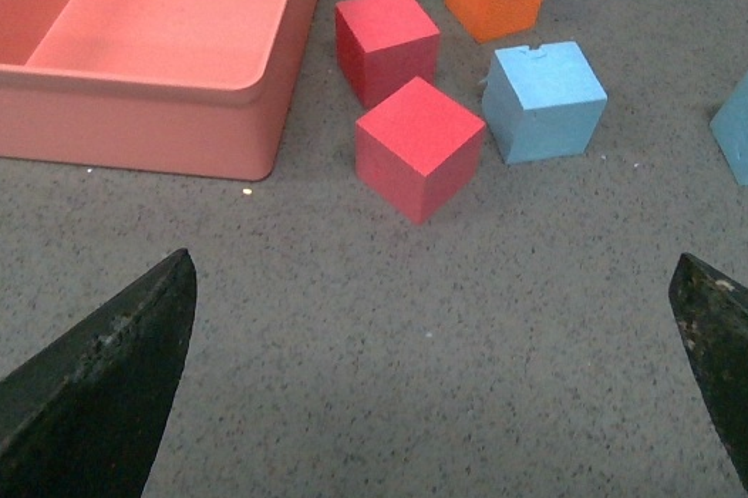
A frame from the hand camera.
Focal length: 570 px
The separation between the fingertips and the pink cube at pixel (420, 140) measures 250 millimeters.
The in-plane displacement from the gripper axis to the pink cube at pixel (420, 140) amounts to 17 millimeters right and 92 millimeters down.
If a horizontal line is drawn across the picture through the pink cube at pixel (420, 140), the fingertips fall below it.
